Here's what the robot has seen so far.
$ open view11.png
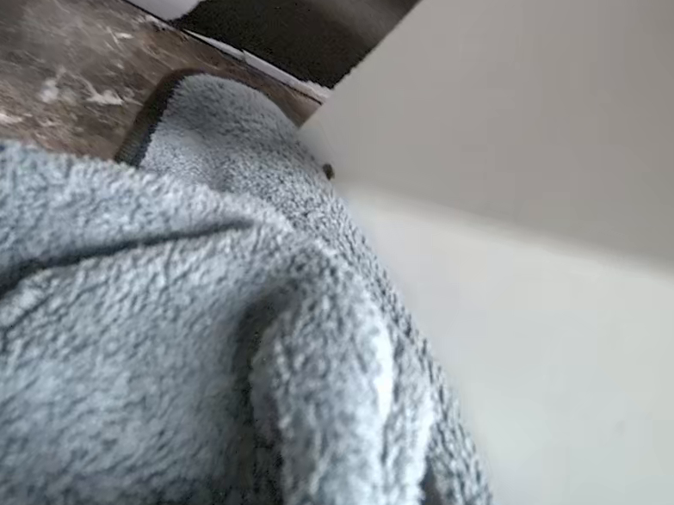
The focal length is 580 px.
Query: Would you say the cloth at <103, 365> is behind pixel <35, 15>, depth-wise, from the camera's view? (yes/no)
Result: no
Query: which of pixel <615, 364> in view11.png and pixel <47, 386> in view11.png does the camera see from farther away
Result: pixel <615, 364> in view11.png
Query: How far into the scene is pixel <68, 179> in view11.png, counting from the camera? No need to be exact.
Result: approximately 11 centimeters
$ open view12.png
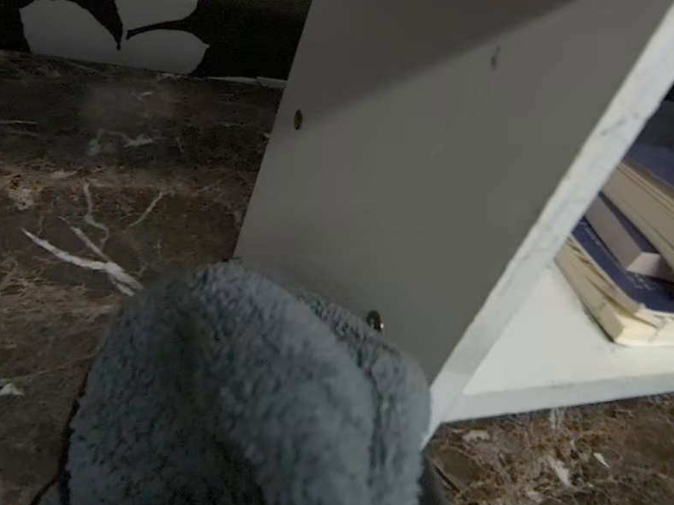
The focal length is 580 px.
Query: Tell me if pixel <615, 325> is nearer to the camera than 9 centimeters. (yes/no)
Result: no
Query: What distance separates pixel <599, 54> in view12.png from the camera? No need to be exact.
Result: approximately 10 centimeters
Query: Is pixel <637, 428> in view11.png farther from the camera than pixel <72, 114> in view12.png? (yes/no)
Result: no
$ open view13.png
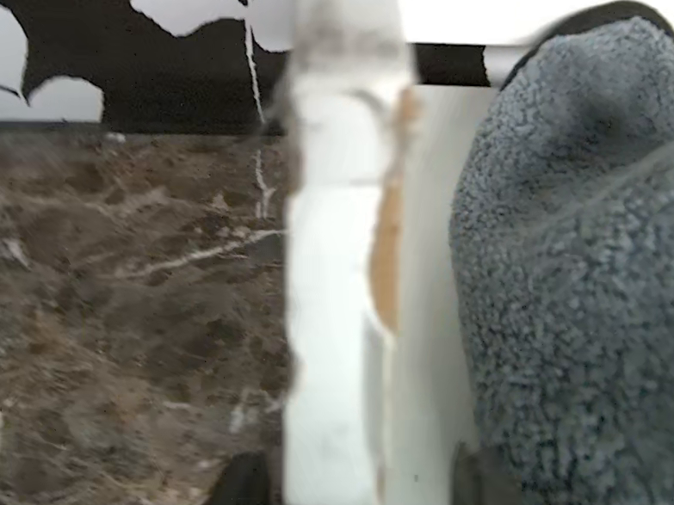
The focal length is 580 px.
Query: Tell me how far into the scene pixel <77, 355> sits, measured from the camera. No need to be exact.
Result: approximately 42 centimeters
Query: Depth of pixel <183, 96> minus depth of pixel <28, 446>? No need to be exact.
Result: approximately 14 centimeters
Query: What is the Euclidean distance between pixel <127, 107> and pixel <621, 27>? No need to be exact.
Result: approximately 48 centimeters
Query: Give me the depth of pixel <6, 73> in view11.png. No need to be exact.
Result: approximately 27 centimeters
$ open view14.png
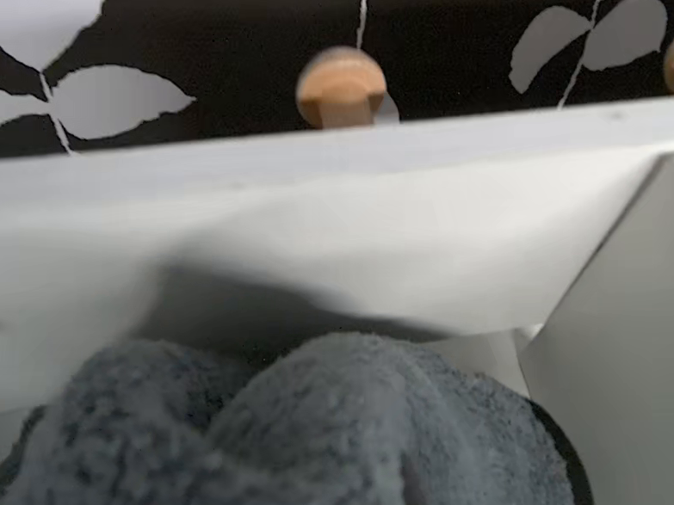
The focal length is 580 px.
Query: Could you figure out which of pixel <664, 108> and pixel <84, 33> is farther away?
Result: pixel <84, 33>
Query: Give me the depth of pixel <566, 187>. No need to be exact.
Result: approximately 12 centimeters
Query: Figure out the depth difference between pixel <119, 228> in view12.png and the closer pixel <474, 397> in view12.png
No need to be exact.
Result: approximately 17 centimeters
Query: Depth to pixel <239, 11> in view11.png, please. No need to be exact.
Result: approximately 41 centimeters
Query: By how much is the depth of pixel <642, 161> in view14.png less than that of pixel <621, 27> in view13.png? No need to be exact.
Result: 4 centimeters
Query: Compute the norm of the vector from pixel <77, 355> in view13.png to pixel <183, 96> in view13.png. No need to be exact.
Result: approximately 23 centimeters
